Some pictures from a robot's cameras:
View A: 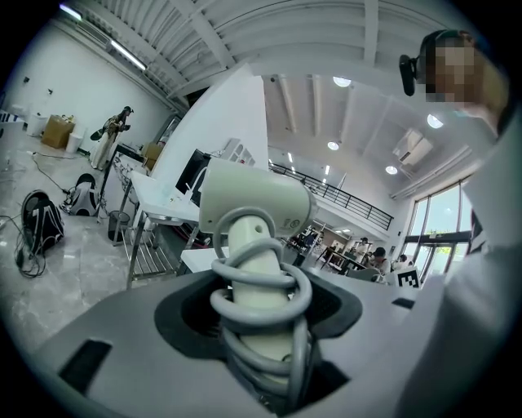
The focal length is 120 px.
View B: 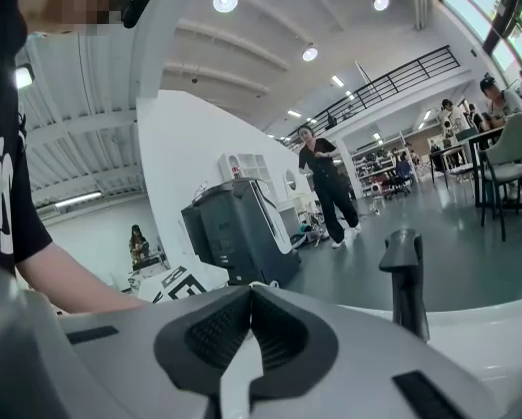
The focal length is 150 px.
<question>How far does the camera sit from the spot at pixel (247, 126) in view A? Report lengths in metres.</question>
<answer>2.83 m.</answer>
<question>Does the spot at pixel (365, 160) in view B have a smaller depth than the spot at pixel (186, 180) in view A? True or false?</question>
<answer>False.</answer>
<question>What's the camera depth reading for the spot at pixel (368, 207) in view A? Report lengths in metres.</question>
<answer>5.19 m.</answer>
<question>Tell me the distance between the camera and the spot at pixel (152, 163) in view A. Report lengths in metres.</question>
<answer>1.65 m.</answer>
